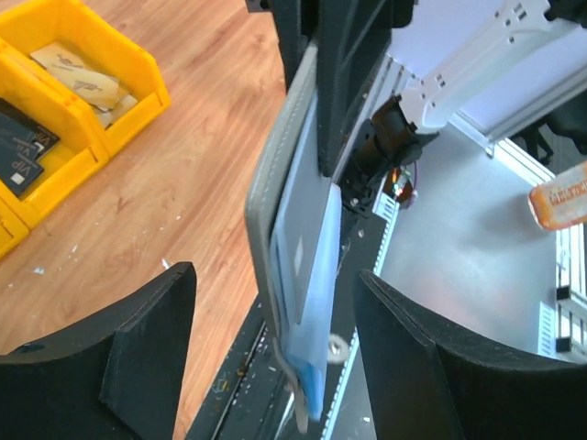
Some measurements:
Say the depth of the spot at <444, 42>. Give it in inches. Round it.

31 in

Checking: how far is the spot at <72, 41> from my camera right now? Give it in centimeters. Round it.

51 cm

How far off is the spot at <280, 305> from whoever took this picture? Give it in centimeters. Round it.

11 cm

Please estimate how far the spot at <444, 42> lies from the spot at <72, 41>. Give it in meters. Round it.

0.66 m

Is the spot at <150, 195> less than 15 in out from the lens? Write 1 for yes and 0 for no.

0

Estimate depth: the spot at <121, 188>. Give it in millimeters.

481 mm

